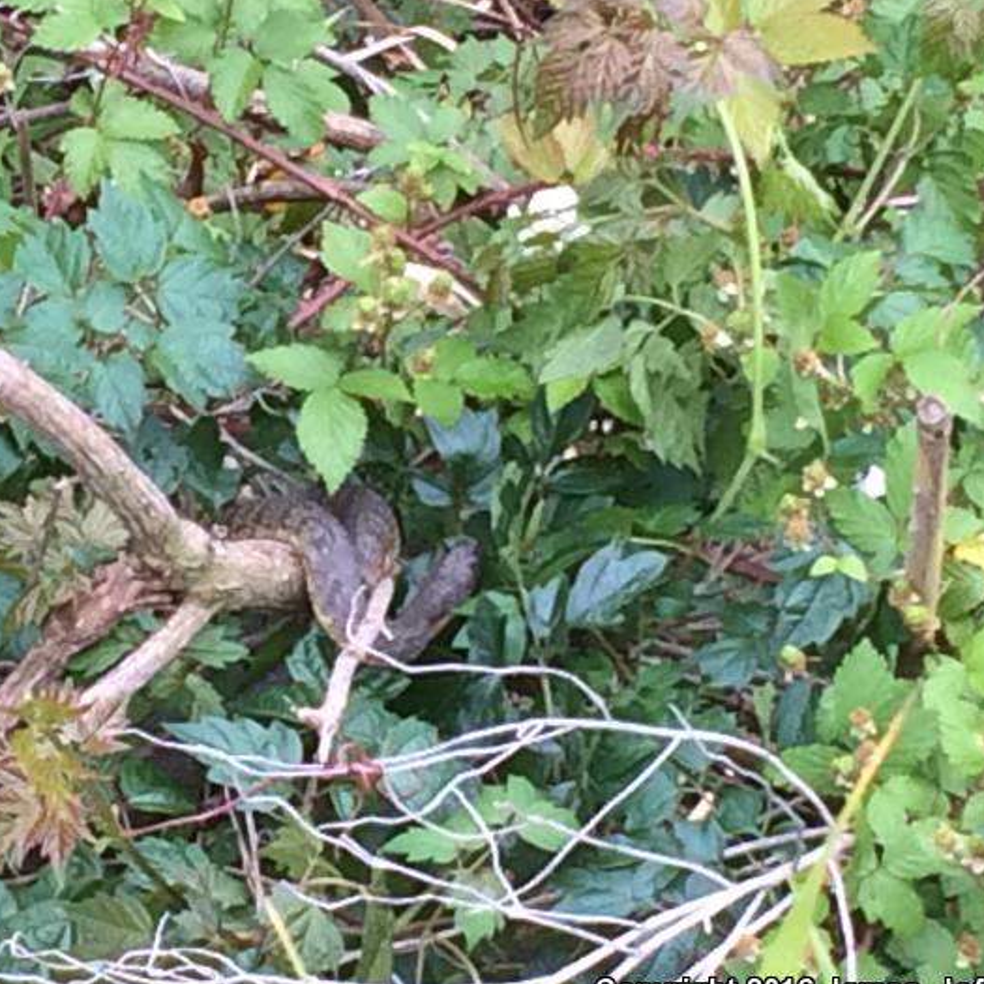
* **range to the curved branch at column 143, row 664:** 1172 mm
* **closest to lens, the dead twig at column 928, row 512 or the reddish-brown stem at column 289, row 169:** The dead twig
* **spatial distance the reddish-brown stem at column 289, row 169 to the curved branch at column 143, row 664:** 292 mm
